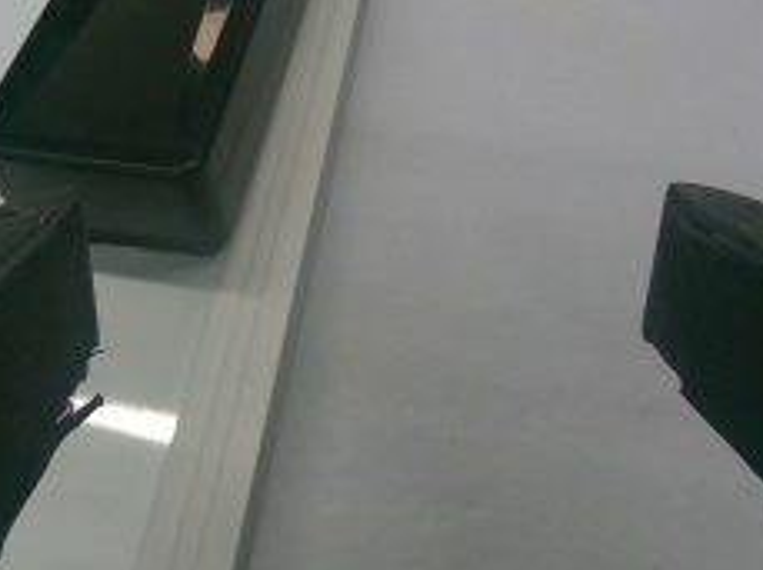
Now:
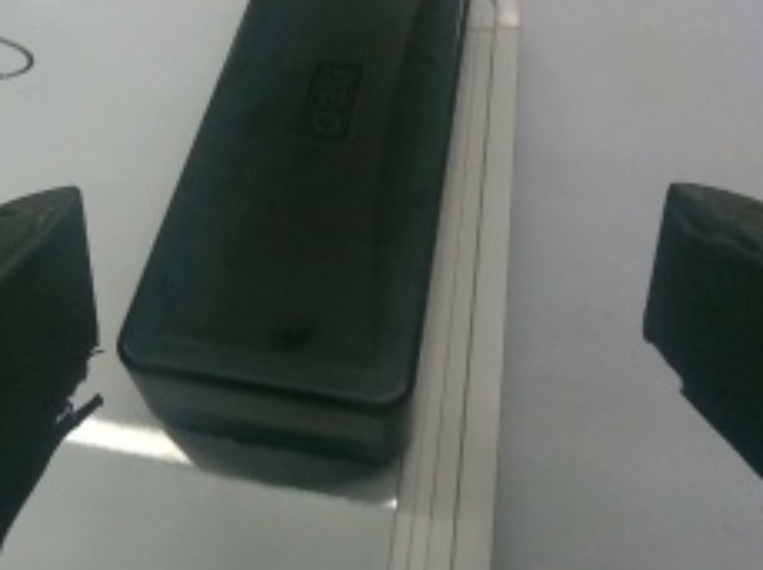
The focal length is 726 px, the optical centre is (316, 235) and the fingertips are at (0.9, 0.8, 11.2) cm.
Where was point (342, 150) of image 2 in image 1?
out of view
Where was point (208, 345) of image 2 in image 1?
[44, 135]
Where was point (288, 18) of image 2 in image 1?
out of view
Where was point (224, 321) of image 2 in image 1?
[57, 118]
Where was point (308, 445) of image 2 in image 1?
[141, 237]
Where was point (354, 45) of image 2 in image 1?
out of view
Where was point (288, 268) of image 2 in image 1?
[116, 79]
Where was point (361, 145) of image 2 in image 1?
out of view
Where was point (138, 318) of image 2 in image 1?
out of view
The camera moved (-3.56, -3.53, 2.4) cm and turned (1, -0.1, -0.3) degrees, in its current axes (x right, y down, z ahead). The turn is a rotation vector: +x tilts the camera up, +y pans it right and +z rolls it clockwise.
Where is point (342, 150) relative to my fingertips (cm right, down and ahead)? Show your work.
Same point in image 1: out of view, so can't triangulate
Depth: about 13.9 cm
Right of the camera = (x - centre x) * depth / focal length = (342 - 316) * 13.9 / 726 = 0.5 cm
Down from the camera = (y - centre y) * depth / focal length = (150 - 235) * 13.9 / 726 = -1.6 cm
From the fingertips = (right, down, depth) - fingertips = (0.5, -1.6, 13.9) - (0.9, 0.8, 11.2) = (-0.4, -2.4, 2.7) cm
Is that point where the fingertips would close? no
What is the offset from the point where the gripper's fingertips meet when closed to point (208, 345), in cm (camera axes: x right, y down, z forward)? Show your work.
Same point in image 1: (44, 135)
Lens distortion: small
With the camera's turn undone = (44, 135) rotated by (-1, 0.1, 0.3) degrees = (47, 147)
Disparity in y = 147 - 345 = -198 px
Pixels from centre = 147 - 235 = -88 px
Depth = (focal length * move down - pixels from centre * move ahead) / disparity = (726 * (-3.53) - (-88) * 2.4) / (-198) = (-2562.78 - (-211.2)) / (-198) = -2351.58 / (-198) = 11.9 cm
Right of the camera = (x - centre x) * depth / focal length = (208 - 316) * 11.9 / 726 = -1.8 cm
Down from the camera = (y - centre y) * depth / focal length = (345 - 235) * 11.9 / 726 = 1.8 cm
From the fingertips = (right, down, depth) - fingertips = (-1.8, 1.8, 11.9) - (0.9, 0.8, 11.2) = (-2.7, 1.0, 0.7) cm
Is that point where the fingertips would close? maybe
